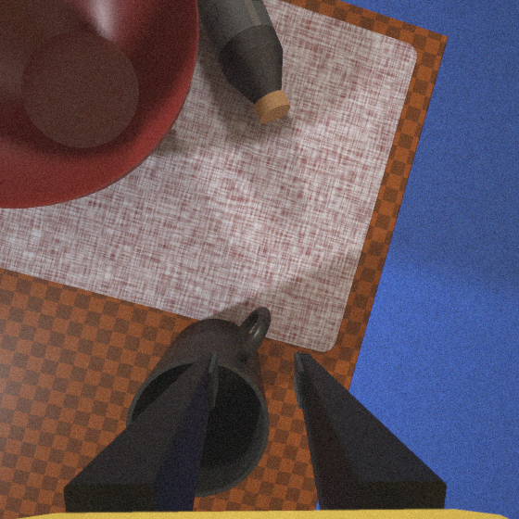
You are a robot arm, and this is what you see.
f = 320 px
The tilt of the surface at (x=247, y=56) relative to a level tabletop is 32 deg.
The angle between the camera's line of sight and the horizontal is 86 deg.
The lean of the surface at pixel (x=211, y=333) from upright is 0 deg.
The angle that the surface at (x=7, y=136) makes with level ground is 47 deg.
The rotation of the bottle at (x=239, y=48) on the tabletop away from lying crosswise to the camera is 66 deg.
